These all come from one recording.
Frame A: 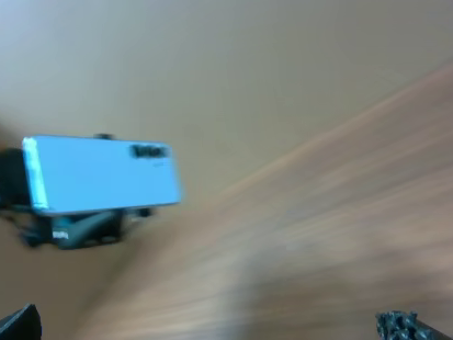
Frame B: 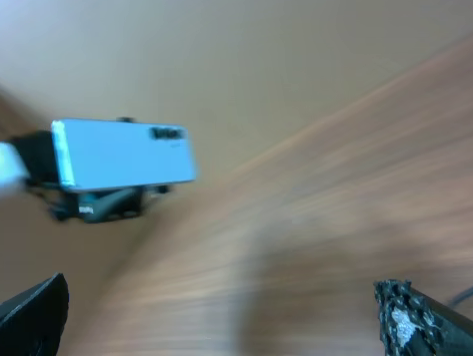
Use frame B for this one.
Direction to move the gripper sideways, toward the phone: left.
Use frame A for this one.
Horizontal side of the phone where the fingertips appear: right
